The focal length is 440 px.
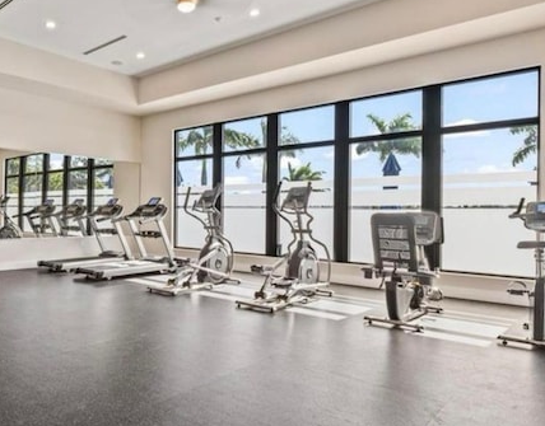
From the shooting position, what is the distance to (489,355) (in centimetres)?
378

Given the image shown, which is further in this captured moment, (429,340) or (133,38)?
(133,38)

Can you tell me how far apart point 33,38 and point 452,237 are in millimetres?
7219

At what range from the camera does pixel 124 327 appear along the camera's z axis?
4254mm

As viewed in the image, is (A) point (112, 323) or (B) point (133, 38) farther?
(B) point (133, 38)

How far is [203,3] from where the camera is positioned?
5.04 meters

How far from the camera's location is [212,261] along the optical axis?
22.7 feet

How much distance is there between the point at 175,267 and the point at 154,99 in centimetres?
356

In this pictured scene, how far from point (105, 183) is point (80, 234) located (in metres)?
1.32

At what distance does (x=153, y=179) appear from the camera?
1010 cm

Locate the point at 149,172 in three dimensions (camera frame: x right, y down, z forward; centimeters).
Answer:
(-293, -97, 1016)

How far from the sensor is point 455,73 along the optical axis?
6.24 m

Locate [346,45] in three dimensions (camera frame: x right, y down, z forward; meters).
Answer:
(1.05, -2.40, 6.27)

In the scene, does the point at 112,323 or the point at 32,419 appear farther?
the point at 112,323

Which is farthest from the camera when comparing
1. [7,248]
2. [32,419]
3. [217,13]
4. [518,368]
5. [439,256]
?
[7,248]

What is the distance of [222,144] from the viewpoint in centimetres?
903

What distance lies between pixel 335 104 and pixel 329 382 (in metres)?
5.38

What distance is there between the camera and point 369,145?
7.12m

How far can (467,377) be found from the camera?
326 cm

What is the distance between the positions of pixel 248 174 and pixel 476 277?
4.41 metres

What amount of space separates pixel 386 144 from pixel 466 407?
4818mm

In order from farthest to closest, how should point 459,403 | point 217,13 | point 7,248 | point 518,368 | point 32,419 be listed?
point 7,248, point 217,13, point 518,368, point 459,403, point 32,419

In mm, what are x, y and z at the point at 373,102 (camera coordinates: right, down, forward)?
(1608, -1783, 7113)
